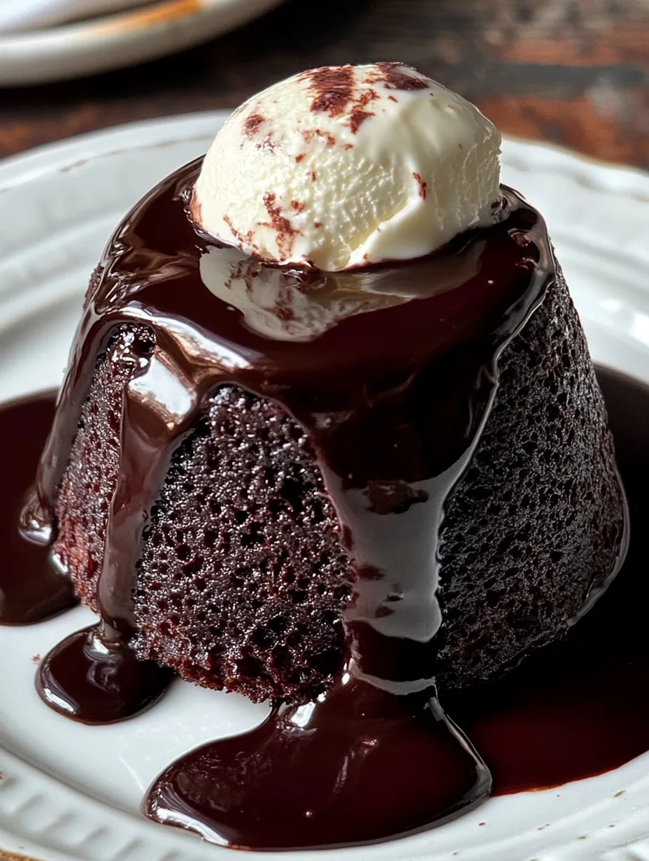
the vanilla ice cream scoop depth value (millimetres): 222
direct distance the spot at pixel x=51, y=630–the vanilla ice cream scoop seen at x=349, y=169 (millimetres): 88
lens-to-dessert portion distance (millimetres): 217
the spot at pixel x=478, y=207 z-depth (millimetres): 233
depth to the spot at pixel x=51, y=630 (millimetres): 255
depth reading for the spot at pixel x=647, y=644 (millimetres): 248
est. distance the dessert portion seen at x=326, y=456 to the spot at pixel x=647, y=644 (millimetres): 65
